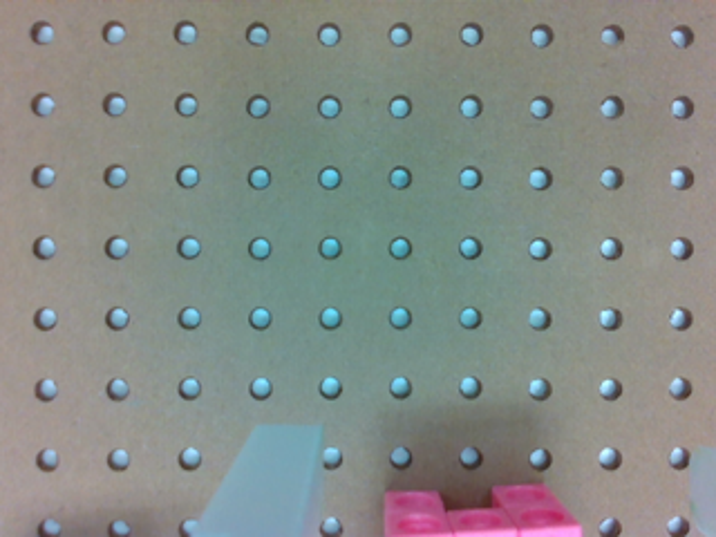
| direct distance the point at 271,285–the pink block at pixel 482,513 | 10.5 cm |
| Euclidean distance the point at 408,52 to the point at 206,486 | 17.1 cm |
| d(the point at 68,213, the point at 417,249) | 12.5 cm |
